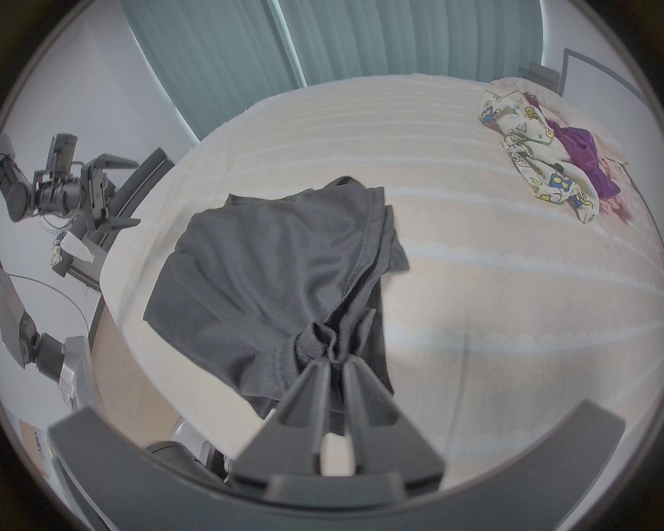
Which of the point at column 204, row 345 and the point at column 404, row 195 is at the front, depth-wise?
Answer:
point at column 204, row 345
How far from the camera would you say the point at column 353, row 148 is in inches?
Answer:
10
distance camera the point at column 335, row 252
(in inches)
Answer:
6
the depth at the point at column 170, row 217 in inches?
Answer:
13
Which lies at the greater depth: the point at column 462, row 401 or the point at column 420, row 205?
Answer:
point at column 420, row 205
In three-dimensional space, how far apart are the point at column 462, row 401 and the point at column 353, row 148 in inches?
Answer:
13
